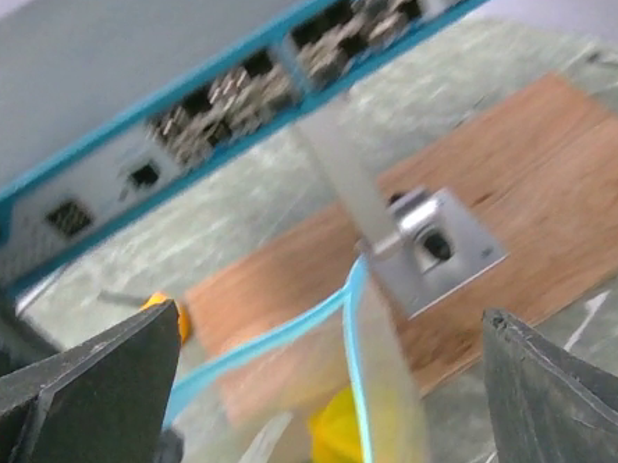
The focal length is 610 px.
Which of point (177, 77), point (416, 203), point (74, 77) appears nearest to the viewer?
point (177, 77)

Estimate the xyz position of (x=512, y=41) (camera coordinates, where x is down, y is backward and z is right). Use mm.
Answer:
(-217, -676, 232)

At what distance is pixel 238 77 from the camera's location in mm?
243

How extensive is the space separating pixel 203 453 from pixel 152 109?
1.155 feet

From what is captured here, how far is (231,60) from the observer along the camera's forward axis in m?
0.238

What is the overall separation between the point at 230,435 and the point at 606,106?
1.526 ft

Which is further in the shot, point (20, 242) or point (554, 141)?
point (554, 141)

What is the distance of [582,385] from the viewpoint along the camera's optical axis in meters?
0.089

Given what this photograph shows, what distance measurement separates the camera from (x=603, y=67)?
603 mm

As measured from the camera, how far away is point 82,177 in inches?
9.79

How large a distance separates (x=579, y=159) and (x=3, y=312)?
48.3 centimetres

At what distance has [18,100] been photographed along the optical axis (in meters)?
0.313

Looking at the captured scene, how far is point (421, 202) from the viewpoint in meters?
0.479

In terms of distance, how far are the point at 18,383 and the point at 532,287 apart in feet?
1.447

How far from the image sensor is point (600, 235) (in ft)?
1.577

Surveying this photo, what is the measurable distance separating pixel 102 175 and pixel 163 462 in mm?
115

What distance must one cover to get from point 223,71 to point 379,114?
0.463 meters

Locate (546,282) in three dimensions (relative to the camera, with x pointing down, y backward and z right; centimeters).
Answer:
(4.2, -47.4, 19.1)

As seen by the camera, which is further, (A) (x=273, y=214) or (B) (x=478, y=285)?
(A) (x=273, y=214)

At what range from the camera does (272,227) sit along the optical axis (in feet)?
2.089

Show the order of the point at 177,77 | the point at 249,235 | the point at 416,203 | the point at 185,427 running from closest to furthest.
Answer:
the point at 177,77, the point at 416,203, the point at 185,427, the point at 249,235

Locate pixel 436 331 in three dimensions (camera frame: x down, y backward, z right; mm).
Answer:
(81, -483, 104)

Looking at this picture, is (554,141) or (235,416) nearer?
(235,416)
